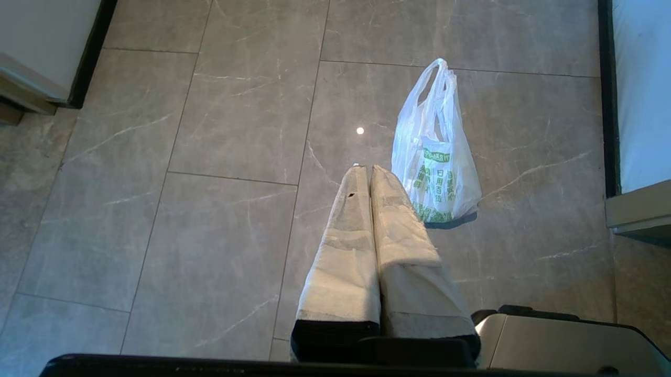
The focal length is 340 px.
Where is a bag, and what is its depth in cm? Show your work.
Pixel: (432, 158)
Edge pixels: (415, 84), (445, 222)
Size in the image = √((445 - 415)² + (222 - 84)²) = 141 px
Real size ≈ 33.6 cm
Depth = focal length × real size / size in the image = 340 × 33.6 / 141 = 81.0 cm
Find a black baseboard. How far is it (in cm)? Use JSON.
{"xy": [98, 26], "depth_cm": 113.3}
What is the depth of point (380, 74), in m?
1.03
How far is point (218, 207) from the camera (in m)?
0.97
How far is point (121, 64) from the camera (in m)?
1.12
